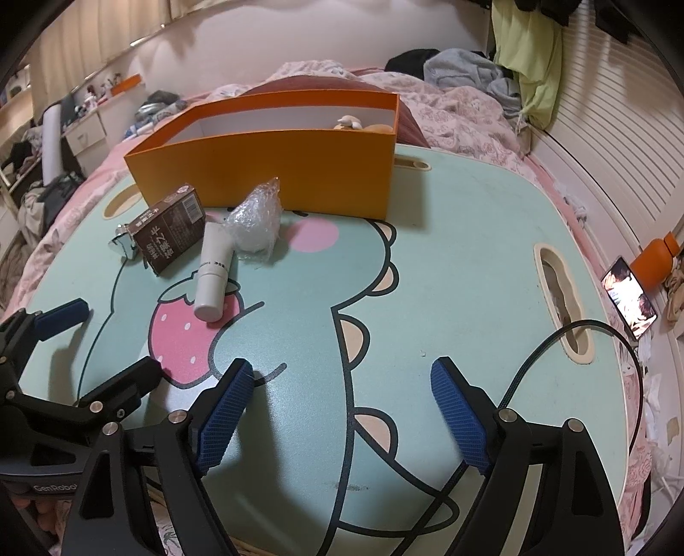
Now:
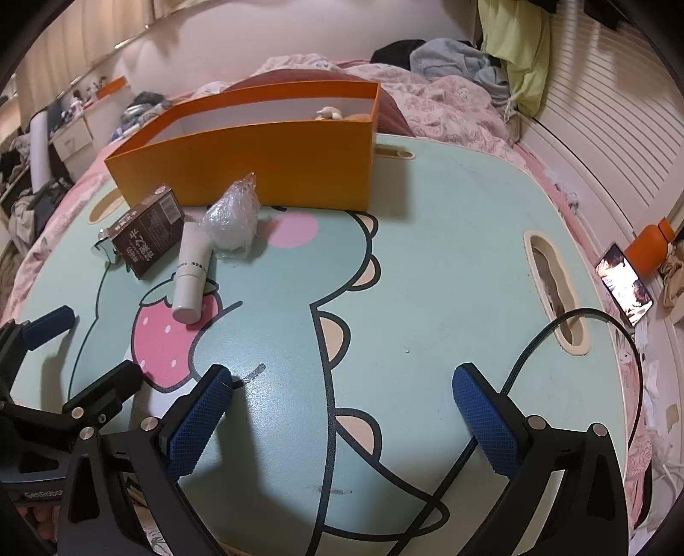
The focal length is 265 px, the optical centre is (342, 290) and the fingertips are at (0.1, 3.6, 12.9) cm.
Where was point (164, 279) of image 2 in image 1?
[184, 277]
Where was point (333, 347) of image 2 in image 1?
[353, 348]
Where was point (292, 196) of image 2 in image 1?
[313, 202]
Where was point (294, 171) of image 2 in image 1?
[317, 178]
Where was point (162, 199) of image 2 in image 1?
[185, 198]
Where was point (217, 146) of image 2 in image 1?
[241, 149]
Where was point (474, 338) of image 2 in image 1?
[484, 344]
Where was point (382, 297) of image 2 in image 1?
[400, 303]
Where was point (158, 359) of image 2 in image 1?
[177, 356]
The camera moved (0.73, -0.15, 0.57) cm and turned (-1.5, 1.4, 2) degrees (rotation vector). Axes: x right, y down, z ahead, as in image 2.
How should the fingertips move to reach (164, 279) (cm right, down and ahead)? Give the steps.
Match in image 1: (184, 277)
Lens distortion: too large to triangulate
Depth by eye: about 14.3 cm
Right of the camera: about -11.5 cm
Down from the camera: about -0.7 cm
Offset = (right, down, depth) - fingertips = (-11.5, -0.7, 14.3) - (0.1, 3.6, 12.9) = (-11.6, -4.3, 1.4) cm
Would closing now pinch that exact spot? no
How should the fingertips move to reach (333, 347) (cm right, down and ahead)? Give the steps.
Match in image 1: (353, 348)
Lens distortion: small
Corrected for the turn = (353, 348) rotated by (1.5, -1.4, -2) degrees = (348, 340)
Shift in x = 348 - 333 = 15 px
Pixels from centre = 348 - 342 = 6 px
Depth = (focal length * move right - pixels from centre * move ahead) / shift = (265 * 0.73 - 6 * 0.57) / 15 = (193.45 - 3.42) / 15 = 190.03 / 15 = 12.7 cm
Right of the camera = (x - centre x) * depth / focal length = (333 - 342) * 12.7 / 265 = -0.4 cm
Down from the camera = (y - centre y) * depth / focal length = (347 - 290) * 12.7 / 265 = 2.7 cm
Offset = (right, down, depth) - fingertips = (-0.4, 2.7, 12.7) - (0.1, 3.6, 12.9) = (-0.5, -0.9, -0.2) cm
Would closing now pinch that exact spot? yes
